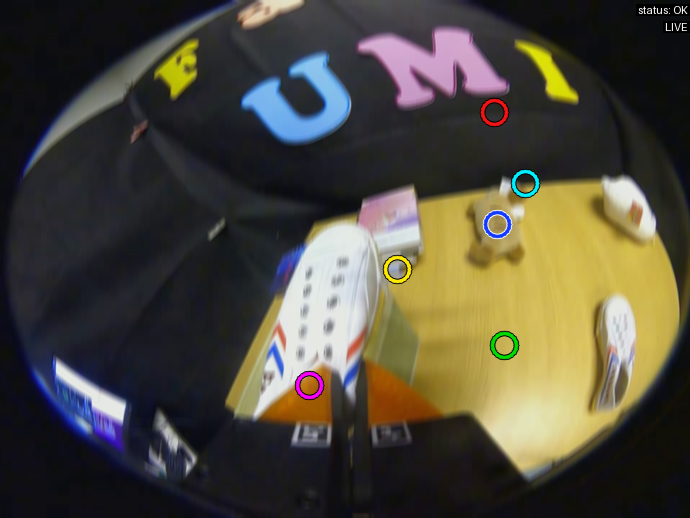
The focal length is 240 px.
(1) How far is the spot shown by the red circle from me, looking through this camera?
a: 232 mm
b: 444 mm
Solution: b
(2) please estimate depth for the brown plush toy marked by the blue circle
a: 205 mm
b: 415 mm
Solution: b
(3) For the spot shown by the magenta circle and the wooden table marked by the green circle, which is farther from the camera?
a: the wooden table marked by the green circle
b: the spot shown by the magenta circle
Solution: a
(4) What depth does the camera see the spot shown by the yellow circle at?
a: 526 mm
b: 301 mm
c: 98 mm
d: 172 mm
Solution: a
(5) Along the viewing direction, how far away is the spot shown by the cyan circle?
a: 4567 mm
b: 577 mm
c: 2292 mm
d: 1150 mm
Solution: b
